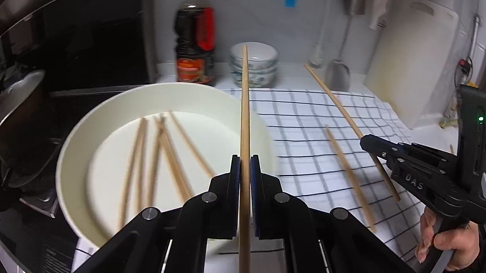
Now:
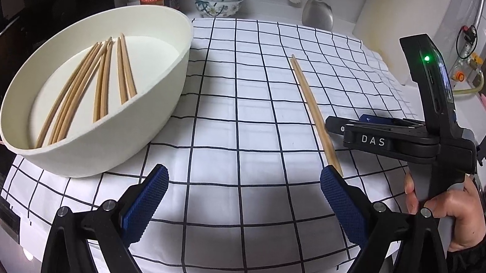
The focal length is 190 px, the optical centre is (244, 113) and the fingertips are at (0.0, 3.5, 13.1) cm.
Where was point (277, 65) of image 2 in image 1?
[316, 137]
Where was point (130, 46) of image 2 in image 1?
[185, 125]
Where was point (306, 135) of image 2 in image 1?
[347, 198]
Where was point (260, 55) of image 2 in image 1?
[301, 128]
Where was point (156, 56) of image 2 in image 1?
[219, 140]
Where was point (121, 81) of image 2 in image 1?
[199, 162]
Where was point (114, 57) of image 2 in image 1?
[175, 136]
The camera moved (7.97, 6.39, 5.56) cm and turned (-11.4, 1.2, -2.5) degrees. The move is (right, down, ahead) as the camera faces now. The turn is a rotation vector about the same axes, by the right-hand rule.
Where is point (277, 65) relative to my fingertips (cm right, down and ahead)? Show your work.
Match in image 1: (316, 137)
Lens distortion: too large to triangulate
Depth by eye ≈ 31.2 cm
Right of the camera ≈ 5.5 cm
Down from the camera ≈ -8.2 cm
Offset = (right, down, depth) - fingertips = (5.5, -8.2, 31.2) - (0.0, 3.5, 13.1) = (5.5, -11.7, 18.1) cm
Between the fingers? no
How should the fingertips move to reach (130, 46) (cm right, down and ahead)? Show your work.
Match in image 1: (185, 125)
Lens distortion: too large to triangulate
Depth by eye ≈ 25.7 cm
Right of the camera ≈ -18.9 cm
Down from the camera ≈ -11.0 cm
Offset = (right, down, depth) - fingertips = (-18.9, -11.0, 25.7) - (0.0, 3.5, 13.1) = (-18.9, -14.5, 12.6) cm
Between the fingers? no
